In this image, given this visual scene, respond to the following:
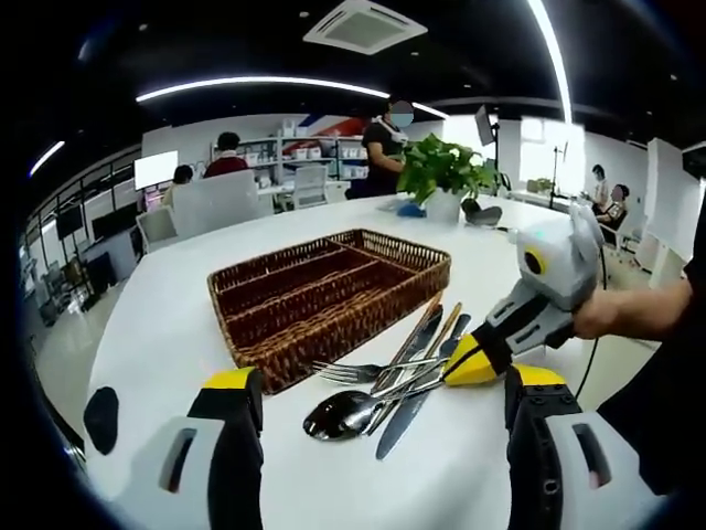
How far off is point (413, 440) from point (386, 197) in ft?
4.42

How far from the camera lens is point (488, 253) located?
1.721 feet

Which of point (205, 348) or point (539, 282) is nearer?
point (539, 282)

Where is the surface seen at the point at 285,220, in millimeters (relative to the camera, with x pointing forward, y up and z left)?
(884, 208, 366)

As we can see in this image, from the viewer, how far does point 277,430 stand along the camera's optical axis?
6.20 inches

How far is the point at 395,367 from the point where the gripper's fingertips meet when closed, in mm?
118

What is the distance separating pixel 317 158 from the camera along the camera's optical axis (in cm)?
437.6

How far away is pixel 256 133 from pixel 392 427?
5280 millimetres

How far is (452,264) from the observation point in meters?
0.47

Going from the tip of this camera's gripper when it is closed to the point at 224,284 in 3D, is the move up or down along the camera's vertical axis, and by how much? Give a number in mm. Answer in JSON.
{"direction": "up", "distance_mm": 29}

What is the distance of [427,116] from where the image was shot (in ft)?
16.09

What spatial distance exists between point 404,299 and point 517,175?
5632mm

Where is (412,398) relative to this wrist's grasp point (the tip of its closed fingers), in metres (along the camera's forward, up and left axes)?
(0.071, -0.068, -0.037)

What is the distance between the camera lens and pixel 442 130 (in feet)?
16.26

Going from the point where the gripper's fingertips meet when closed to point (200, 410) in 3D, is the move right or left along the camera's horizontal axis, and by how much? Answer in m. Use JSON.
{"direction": "left", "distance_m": 0.060}

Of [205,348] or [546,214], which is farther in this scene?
[546,214]

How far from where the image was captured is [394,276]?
1.168ft

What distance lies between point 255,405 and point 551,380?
0.13m

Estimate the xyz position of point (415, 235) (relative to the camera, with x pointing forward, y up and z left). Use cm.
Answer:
(65.4, 10.2, -11.4)

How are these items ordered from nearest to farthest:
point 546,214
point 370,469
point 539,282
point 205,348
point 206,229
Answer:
point 370,469 < point 539,282 < point 205,348 < point 206,229 < point 546,214

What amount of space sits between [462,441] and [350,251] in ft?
1.14

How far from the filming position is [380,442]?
15.4 centimetres

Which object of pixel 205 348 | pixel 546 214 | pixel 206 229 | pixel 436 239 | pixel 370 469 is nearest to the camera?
pixel 370 469

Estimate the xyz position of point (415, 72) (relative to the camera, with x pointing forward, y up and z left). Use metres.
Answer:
(2.920, 3.468, -0.697)

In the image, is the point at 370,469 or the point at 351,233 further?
the point at 351,233

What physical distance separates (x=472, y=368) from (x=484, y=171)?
72.4 cm

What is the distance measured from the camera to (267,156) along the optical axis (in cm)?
404.4
